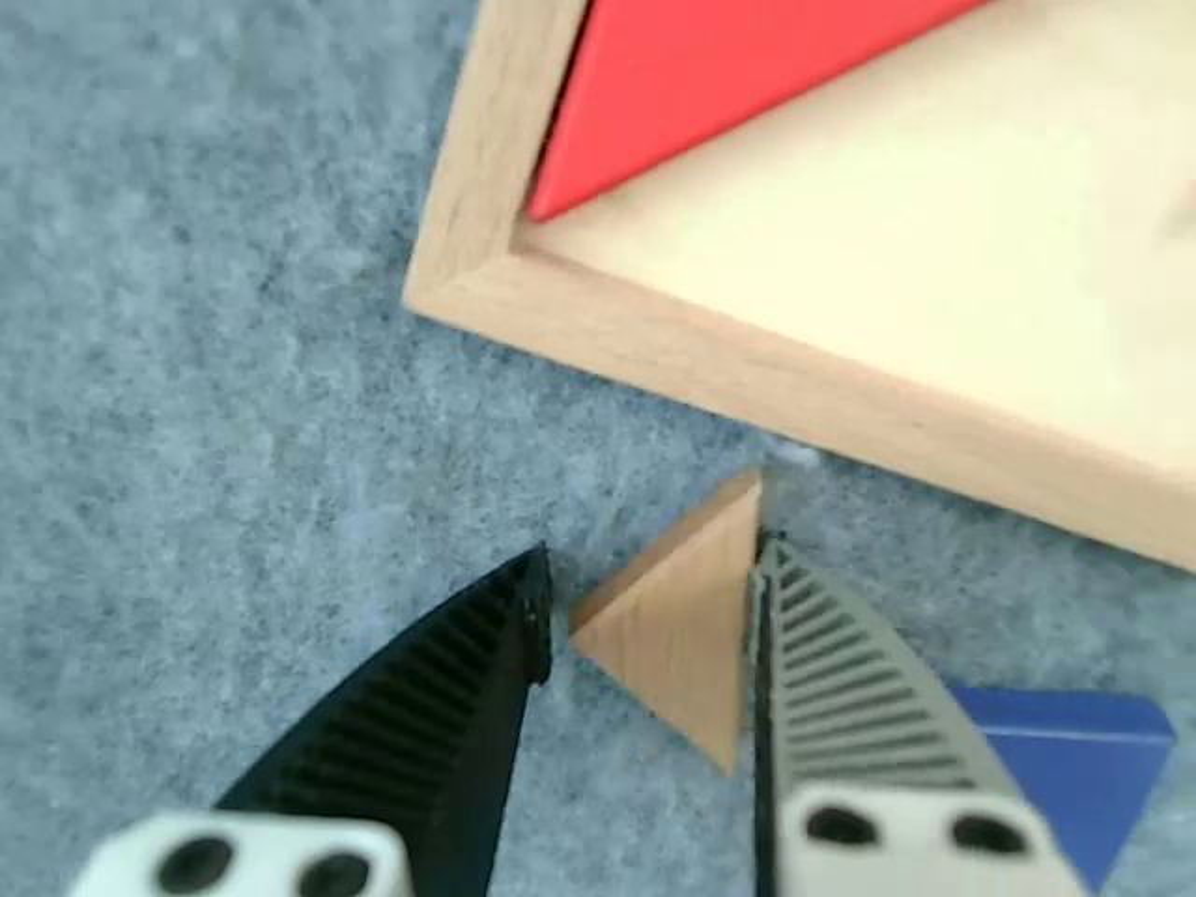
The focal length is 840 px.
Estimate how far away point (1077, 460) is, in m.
0.103
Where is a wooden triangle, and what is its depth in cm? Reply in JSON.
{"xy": [679, 626], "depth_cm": 11.6}
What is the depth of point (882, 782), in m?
0.079
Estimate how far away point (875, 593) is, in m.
0.121
